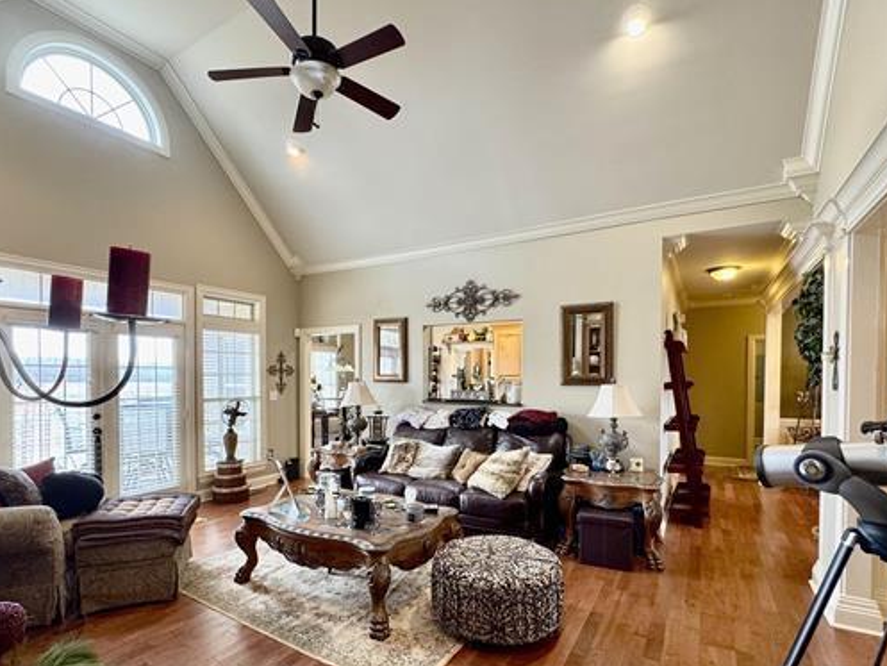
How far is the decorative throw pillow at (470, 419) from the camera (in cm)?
487.1
